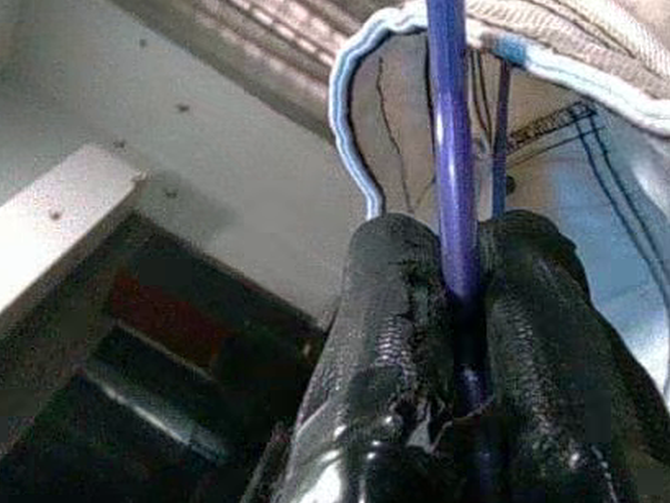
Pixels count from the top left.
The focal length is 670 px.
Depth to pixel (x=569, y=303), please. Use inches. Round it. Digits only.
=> 3
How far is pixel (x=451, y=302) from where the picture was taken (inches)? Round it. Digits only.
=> 3
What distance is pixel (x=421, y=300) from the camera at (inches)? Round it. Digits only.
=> 3
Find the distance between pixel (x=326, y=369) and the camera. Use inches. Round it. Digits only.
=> 3
